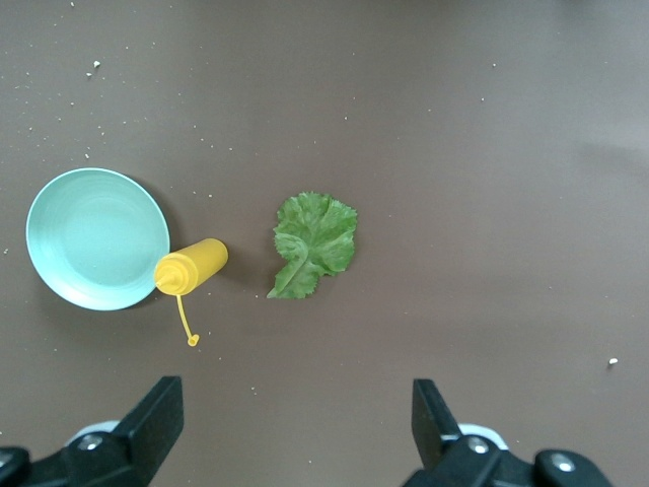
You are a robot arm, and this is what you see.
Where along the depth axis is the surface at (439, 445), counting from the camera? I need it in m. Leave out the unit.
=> 0.113
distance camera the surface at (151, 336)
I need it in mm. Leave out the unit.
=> 584
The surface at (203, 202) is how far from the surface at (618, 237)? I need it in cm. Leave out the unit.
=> 59.2
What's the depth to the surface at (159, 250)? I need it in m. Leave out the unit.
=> 0.551
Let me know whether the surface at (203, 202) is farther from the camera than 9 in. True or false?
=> true
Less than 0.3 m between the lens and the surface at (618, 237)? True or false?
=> false
